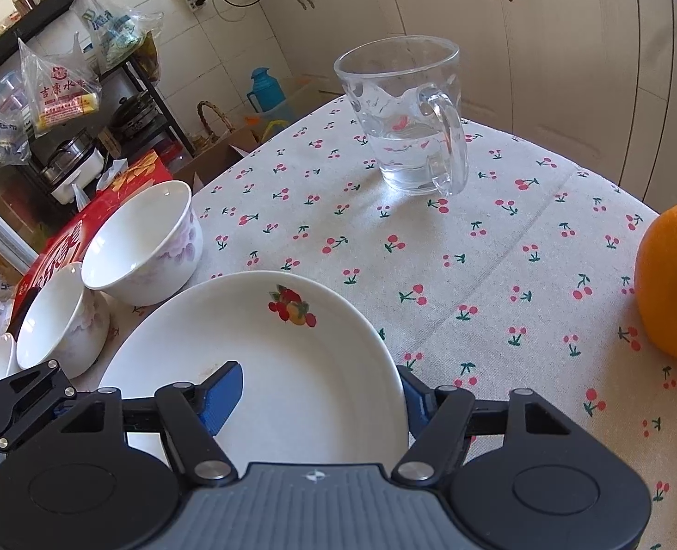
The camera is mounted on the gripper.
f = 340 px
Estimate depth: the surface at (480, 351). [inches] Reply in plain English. The camera is separated from the surface at (480, 351) by 6.3in.
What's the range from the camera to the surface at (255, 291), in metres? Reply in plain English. Measured from the camera, the surface at (255, 291) is 0.167m away.
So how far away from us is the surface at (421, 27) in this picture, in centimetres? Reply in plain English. Looking through the camera, the surface at (421, 27) is about 85.6cm away.
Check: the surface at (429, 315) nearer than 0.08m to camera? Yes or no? No.
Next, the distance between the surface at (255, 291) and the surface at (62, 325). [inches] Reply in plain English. The surface at (255, 291) and the surface at (62, 325) sit about 9.4in from each other.
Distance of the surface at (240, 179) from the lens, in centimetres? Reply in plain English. The surface at (240, 179) sits 31.8cm from the camera.
